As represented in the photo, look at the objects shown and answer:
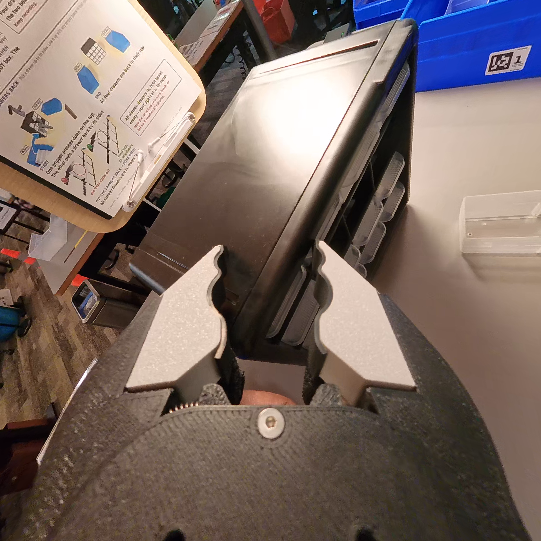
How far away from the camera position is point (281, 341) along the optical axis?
0.520 ft

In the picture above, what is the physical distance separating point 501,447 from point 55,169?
62.2cm

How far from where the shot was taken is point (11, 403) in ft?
7.791

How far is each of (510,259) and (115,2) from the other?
614 mm

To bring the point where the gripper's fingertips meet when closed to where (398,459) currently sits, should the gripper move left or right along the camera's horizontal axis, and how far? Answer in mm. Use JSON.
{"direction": "right", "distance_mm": 25}

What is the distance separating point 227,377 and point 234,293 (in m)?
0.065

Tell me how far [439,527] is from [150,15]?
4356mm

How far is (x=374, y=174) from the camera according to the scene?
248mm

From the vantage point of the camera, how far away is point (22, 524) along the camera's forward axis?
68.50 inches

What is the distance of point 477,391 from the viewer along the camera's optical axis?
226mm

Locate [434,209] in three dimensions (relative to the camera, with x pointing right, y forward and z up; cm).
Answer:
(22.4, 31.1, 8.4)

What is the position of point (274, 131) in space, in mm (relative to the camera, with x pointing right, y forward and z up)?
(3, 180, 111)

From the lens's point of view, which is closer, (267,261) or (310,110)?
(267,261)

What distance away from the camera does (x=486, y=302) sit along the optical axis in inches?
9.78

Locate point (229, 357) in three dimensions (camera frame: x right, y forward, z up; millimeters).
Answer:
(-14, 79, -30)

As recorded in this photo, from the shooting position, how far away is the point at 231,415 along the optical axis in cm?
5.2

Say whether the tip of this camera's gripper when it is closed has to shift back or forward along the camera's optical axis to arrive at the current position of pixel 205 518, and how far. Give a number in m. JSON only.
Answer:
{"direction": "back", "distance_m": 0.114}

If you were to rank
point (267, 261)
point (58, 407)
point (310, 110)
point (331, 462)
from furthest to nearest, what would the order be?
point (58, 407) > point (310, 110) > point (267, 261) > point (331, 462)

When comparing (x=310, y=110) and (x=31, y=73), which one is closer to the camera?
(x=310, y=110)

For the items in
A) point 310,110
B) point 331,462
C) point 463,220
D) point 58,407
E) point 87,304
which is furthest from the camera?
point 58,407

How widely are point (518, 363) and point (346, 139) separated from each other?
0.883 ft

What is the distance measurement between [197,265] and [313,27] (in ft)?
10.066

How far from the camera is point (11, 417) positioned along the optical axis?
226.5 centimetres

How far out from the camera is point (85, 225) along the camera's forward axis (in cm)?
37.9

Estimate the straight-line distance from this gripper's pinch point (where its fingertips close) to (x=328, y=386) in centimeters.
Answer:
10.4

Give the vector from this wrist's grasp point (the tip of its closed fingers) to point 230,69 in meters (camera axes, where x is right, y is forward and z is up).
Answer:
(-0.526, 2.861, 2.653)

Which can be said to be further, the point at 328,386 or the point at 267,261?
the point at 267,261
